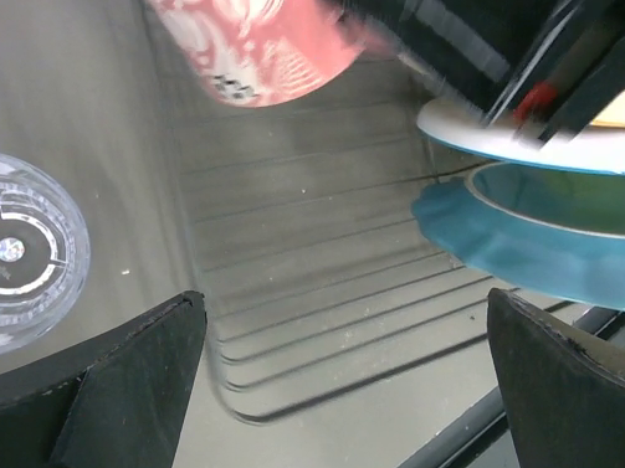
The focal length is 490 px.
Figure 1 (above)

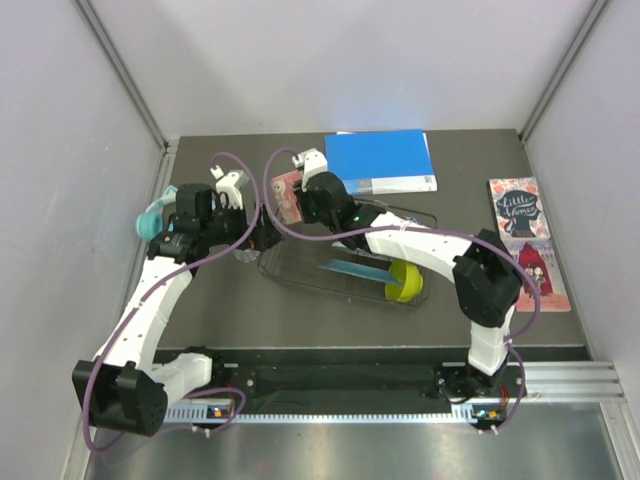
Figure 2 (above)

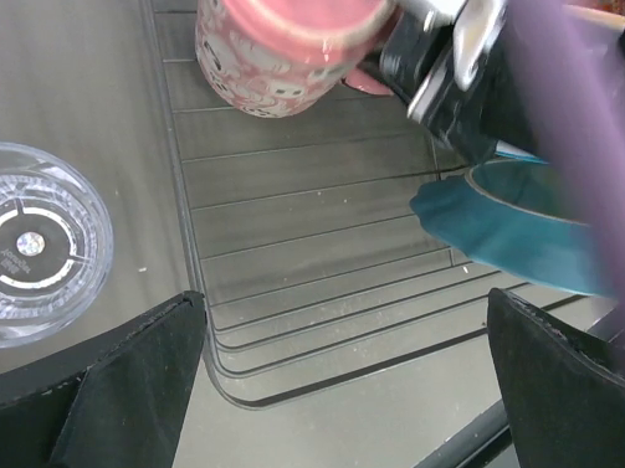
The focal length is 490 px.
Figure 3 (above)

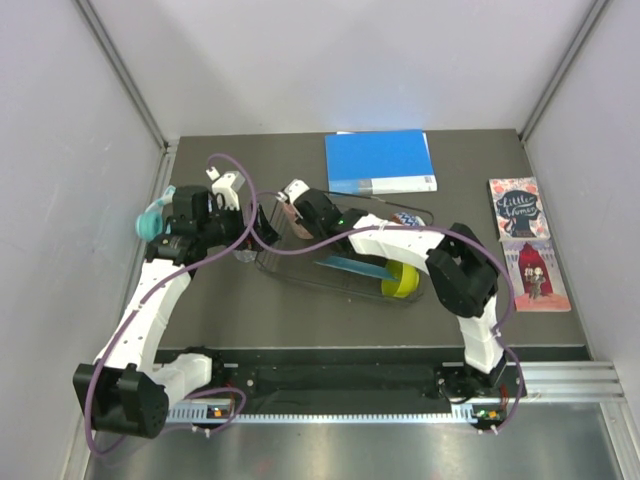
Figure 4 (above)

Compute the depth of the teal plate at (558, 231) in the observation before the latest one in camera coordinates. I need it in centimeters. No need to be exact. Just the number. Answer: 24
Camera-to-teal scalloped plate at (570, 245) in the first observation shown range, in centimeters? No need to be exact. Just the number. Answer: 23
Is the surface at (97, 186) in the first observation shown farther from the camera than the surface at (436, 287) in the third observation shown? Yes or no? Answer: No.
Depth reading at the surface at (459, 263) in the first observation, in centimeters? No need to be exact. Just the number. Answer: 40
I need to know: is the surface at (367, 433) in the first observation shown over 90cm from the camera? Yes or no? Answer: No.
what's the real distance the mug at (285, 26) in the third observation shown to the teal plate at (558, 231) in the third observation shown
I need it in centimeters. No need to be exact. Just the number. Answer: 17
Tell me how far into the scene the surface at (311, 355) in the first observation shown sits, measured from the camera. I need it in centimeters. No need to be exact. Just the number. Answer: 35
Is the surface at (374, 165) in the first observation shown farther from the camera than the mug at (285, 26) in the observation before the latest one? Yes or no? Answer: Yes.
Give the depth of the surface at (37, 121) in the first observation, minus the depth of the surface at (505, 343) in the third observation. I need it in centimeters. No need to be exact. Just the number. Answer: 16
